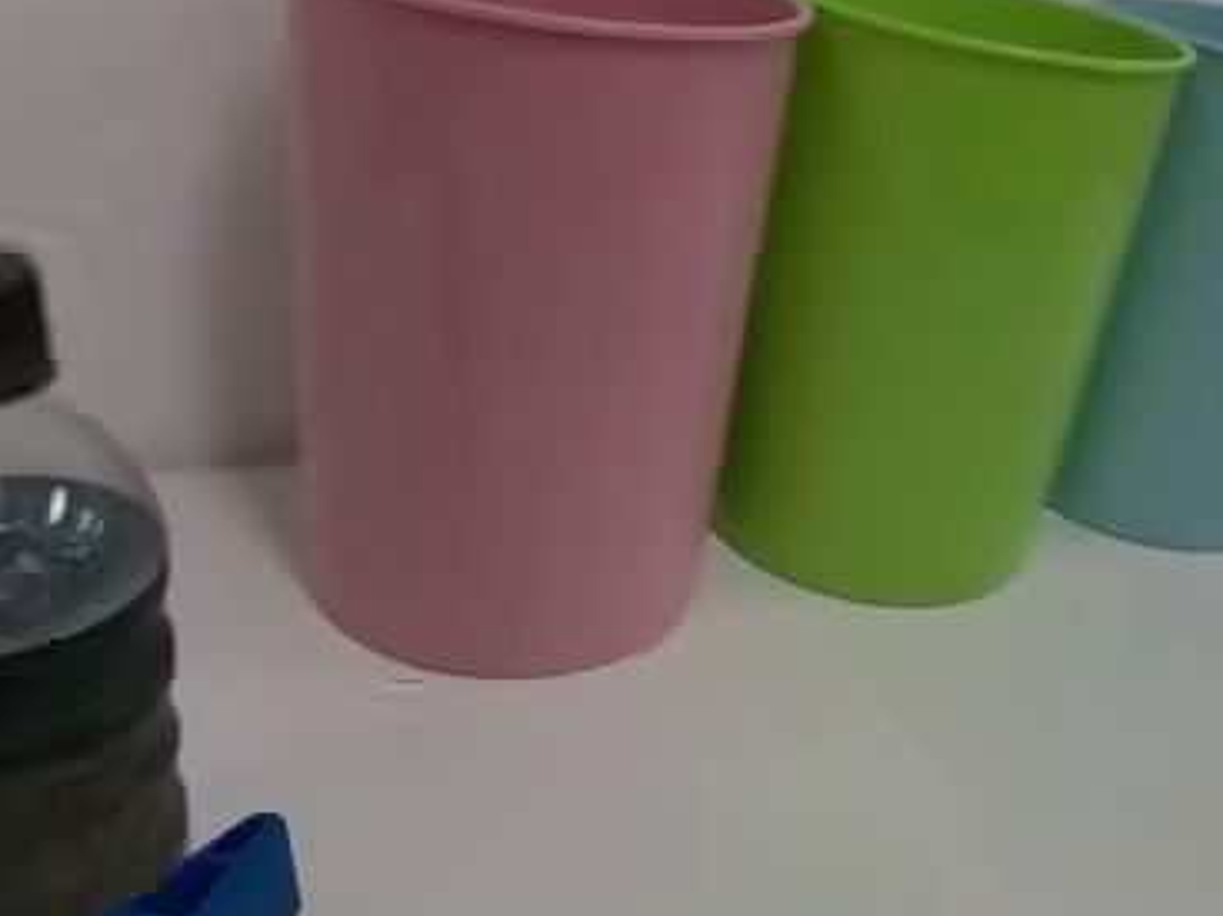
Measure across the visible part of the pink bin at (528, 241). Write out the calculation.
Real size ≈ 13.9 cm
Opposite edges: (302, 274), (738, 338)
Apparent size = √((738 - 302)² + (338 - 274)²) = 441 px
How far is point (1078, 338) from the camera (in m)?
0.502
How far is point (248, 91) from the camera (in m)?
0.477
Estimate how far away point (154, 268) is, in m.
0.491
